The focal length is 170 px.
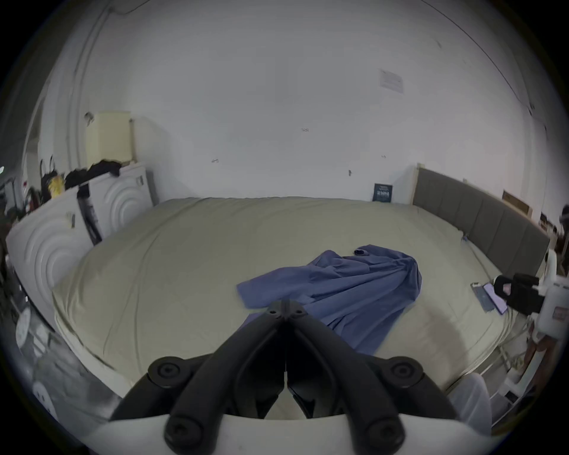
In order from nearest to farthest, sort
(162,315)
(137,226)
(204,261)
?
(162,315)
(204,261)
(137,226)

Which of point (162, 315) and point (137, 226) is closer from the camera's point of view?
point (162, 315)

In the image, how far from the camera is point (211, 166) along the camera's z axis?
1.142 metres

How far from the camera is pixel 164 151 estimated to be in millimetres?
1064

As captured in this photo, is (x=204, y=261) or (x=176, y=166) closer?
(x=204, y=261)

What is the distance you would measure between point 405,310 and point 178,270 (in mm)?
684

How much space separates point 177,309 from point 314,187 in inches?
44.29

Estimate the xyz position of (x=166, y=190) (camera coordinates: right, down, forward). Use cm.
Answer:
(-103.4, -33.4, 121.6)

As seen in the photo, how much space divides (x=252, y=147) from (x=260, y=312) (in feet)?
3.511

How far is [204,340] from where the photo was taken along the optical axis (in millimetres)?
280

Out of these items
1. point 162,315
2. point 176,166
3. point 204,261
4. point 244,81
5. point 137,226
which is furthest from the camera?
point 176,166

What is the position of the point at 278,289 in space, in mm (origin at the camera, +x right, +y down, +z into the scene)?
(-16, 156, 410)

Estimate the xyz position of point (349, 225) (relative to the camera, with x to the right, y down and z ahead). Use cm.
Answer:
(31.3, -1.1, 77.3)

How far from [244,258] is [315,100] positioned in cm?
110.3

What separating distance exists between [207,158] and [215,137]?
17.4cm

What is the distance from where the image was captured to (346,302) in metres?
0.374

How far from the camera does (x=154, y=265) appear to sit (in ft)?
1.542

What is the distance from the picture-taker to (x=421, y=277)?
0.433 m

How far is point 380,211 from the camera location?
0.975 m

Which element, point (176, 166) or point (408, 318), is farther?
point (176, 166)

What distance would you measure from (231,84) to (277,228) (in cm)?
108.1

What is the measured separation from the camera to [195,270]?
471 mm

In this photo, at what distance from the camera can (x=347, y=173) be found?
115.8 centimetres
